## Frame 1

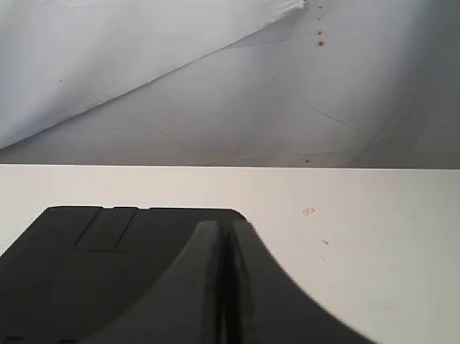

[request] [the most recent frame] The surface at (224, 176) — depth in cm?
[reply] 69.5
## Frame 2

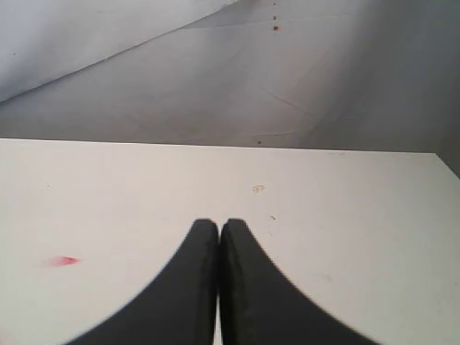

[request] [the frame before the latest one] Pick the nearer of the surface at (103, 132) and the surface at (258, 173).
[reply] surface at (258, 173)
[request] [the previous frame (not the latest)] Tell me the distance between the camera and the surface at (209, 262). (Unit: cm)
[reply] 9.4
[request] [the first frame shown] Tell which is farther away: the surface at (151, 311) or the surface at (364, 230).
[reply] surface at (364, 230)
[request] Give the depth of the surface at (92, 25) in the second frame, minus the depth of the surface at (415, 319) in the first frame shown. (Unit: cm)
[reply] 48.8
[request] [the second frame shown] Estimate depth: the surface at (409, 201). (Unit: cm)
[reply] 58.1
